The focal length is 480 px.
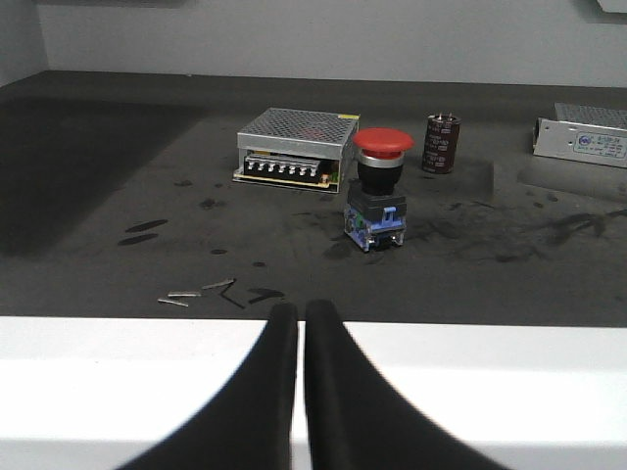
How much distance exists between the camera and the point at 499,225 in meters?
0.37

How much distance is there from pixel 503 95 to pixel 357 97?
248 millimetres

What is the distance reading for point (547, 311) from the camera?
0.896 feet

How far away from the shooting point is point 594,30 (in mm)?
870

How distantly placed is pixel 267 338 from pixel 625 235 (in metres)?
0.36

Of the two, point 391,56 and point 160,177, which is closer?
point 160,177

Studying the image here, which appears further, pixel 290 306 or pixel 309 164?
pixel 309 164

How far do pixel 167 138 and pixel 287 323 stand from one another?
475 mm

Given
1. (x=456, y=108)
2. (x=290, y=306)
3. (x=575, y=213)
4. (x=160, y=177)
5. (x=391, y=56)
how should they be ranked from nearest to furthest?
1. (x=290, y=306)
2. (x=575, y=213)
3. (x=160, y=177)
4. (x=456, y=108)
5. (x=391, y=56)

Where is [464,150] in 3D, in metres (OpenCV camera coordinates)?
(0.181, -0.071, 0.538)

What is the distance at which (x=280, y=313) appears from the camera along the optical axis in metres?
0.11

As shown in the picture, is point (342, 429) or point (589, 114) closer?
point (342, 429)

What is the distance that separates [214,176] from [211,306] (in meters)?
0.20

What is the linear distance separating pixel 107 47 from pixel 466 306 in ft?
2.71

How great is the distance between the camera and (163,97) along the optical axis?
72.7 cm

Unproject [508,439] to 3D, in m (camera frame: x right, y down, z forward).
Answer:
(0.075, 0.081, 0.176)

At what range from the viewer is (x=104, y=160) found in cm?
47.4

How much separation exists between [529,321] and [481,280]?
41 millimetres

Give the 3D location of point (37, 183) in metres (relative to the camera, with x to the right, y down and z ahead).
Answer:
(-0.226, -0.026, 0.419)

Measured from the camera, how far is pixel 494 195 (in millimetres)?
424

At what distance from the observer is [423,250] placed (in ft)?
1.09

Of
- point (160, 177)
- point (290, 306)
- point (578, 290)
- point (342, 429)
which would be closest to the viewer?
point (342, 429)

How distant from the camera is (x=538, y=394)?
7.62 inches
